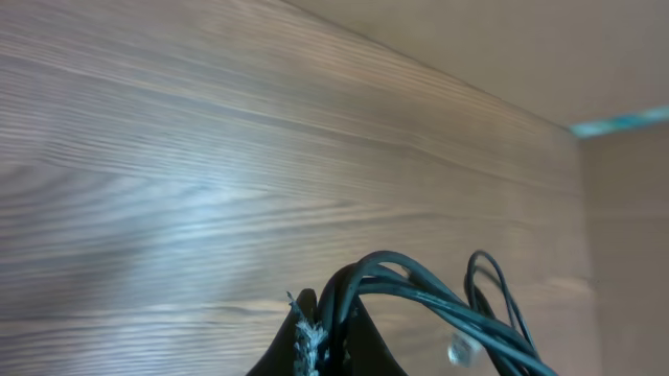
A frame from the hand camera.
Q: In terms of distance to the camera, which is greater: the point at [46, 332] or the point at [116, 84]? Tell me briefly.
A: The point at [116, 84] is the farther one.
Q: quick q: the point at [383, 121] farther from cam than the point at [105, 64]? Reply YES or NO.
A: YES.
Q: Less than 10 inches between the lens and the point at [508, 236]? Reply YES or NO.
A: NO.
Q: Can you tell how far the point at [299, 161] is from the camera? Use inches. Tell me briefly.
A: Roughly 17 inches from the viewpoint.
